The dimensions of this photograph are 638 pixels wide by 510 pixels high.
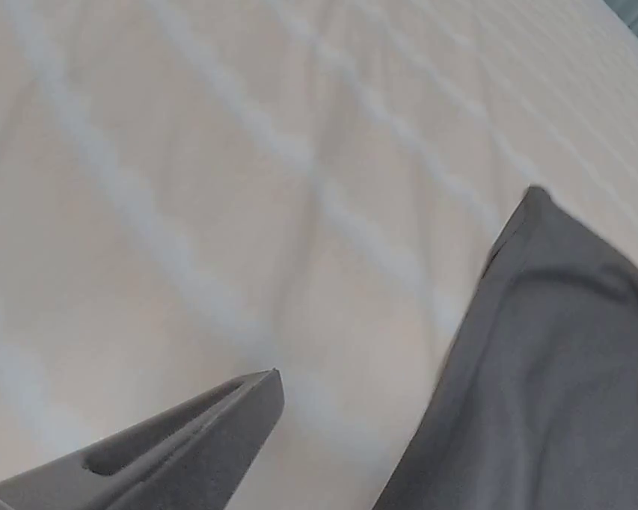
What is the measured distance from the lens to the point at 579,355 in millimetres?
191

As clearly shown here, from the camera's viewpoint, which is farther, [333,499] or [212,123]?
[212,123]

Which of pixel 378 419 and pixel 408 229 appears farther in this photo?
pixel 408 229

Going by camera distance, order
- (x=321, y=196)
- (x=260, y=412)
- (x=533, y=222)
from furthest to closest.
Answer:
(x=533, y=222) > (x=321, y=196) > (x=260, y=412)

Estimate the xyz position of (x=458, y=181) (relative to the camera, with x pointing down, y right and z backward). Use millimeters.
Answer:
(-45, 85, -229)

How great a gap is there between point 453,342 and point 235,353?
0.10 meters

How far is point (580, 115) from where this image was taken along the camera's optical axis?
332 millimetres

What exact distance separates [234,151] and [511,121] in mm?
222

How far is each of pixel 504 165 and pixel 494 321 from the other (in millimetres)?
128

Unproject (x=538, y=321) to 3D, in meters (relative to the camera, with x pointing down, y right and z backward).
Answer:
(0.041, 0.118, -0.192)

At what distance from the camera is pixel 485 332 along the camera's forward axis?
180mm

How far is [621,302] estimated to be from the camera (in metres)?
0.22

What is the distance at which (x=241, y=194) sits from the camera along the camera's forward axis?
18.3cm

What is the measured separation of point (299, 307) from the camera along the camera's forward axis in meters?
0.17

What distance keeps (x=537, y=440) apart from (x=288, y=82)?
23.4cm

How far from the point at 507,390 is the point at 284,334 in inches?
4.15

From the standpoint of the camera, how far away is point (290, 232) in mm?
183

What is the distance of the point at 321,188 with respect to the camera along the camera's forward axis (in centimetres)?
19.7

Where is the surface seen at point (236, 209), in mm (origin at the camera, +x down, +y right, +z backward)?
(-20, -37, -180)

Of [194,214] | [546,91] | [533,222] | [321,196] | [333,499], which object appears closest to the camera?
[333,499]

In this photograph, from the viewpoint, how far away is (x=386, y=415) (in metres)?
0.16

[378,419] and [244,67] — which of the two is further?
[244,67]

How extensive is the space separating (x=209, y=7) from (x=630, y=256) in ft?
1.23
